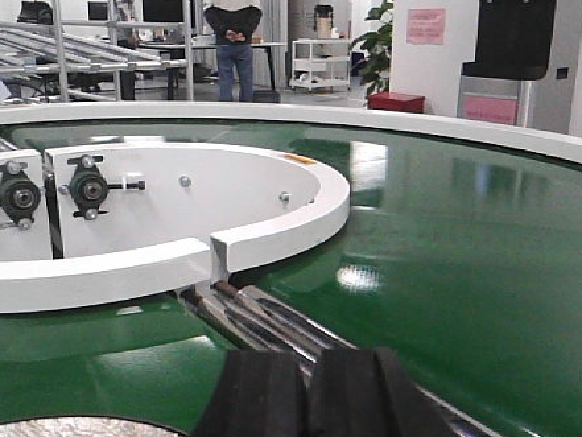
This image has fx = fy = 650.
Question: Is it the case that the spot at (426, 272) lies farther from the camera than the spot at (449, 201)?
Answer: no

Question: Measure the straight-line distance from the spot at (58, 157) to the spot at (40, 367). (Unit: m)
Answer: 0.608 metres

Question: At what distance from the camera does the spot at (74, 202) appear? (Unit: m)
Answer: 1.045 metres

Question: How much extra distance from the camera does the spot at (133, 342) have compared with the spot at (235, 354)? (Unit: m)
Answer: 0.410 metres

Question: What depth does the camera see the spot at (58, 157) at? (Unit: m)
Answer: 1.027 metres

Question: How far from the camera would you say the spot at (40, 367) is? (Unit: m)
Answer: 0.482 metres

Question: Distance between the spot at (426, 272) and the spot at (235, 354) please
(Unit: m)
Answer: 0.581 metres

